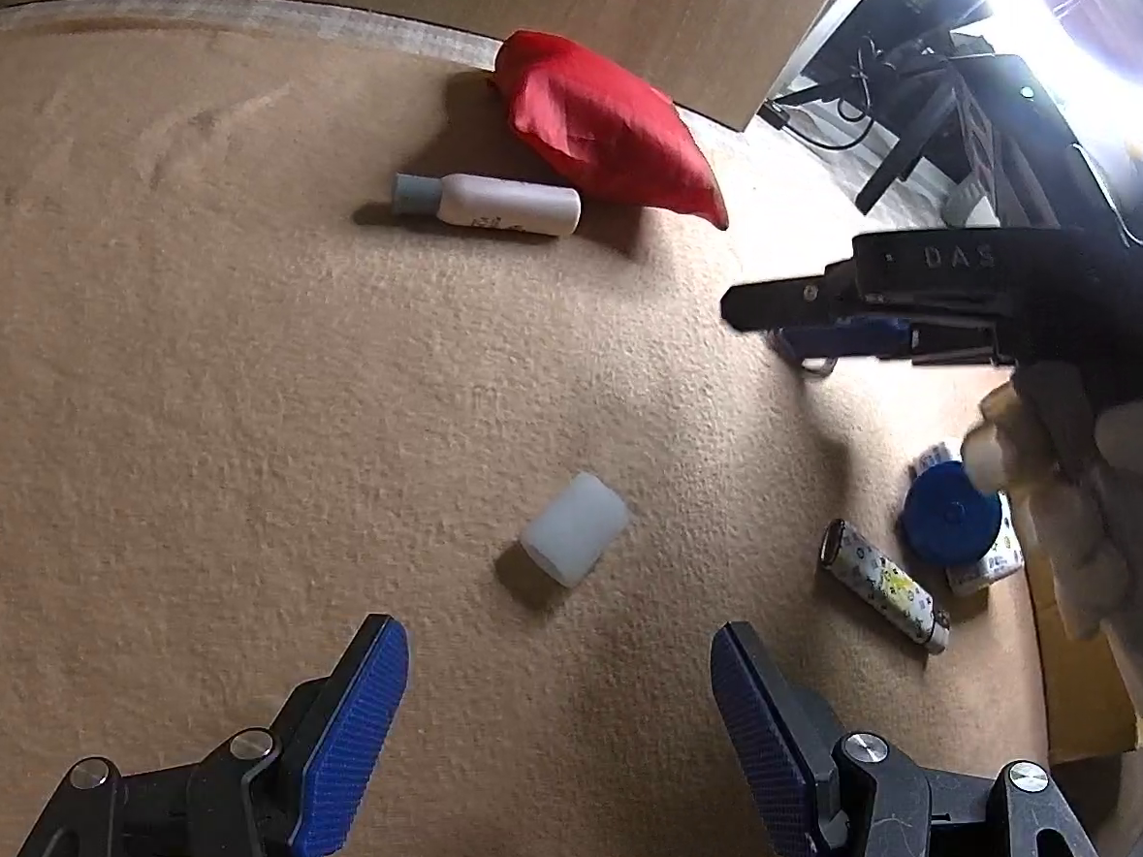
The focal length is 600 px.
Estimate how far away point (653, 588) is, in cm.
18.2
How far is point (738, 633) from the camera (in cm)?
10.7
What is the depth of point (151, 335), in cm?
14.9
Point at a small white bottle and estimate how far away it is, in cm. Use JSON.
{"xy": [457, 198], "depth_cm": 19.8}
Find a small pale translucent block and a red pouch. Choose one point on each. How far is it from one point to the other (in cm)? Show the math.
Small pale translucent block: at (581, 523), depth ≈ 16.8 cm
Red pouch: at (613, 133), depth ≈ 21.0 cm
Difference in the image plane ≈ 14.9 cm
Depth difference = 21.0 - 16.8 = 4.2 cm
Total distance = sqrt(difference in the image plane^2 + depth difference^2) = sqrt(14.9^2 + 4.2^2) = 15.5 cm
